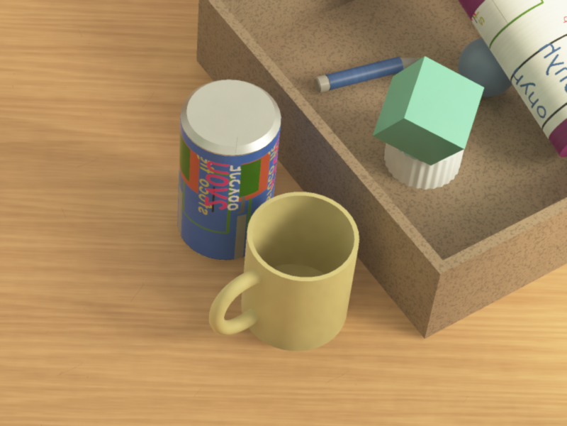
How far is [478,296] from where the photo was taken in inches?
43.43

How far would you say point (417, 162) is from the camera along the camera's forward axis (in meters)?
1.161

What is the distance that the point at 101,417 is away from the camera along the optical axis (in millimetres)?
1047

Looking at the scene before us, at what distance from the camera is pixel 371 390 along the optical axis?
1.074 meters

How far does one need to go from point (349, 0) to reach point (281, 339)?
1.107 ft

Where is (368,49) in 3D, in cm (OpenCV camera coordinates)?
(6.7, -12.8, 126.5)

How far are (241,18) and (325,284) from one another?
282mm

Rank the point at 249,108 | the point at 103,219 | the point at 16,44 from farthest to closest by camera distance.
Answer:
1. the point at 16,44
2. the point at 103,219
3. the point at 249,108

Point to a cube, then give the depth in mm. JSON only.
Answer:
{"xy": [428, 111], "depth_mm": 1107}

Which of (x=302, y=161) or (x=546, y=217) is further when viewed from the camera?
(x=302, y=161)

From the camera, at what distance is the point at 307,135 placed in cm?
113.1

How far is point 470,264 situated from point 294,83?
25.0 cm

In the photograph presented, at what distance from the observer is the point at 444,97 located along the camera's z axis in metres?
1.115

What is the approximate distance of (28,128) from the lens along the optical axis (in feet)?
3.920

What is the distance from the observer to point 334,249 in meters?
1.097

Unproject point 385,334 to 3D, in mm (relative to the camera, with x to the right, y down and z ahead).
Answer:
(70, 83, 1103)

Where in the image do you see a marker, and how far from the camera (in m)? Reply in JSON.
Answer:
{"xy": [362, 73], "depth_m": 1.234}

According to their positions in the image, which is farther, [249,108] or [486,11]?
[486,11]

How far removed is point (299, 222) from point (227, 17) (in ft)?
0.583
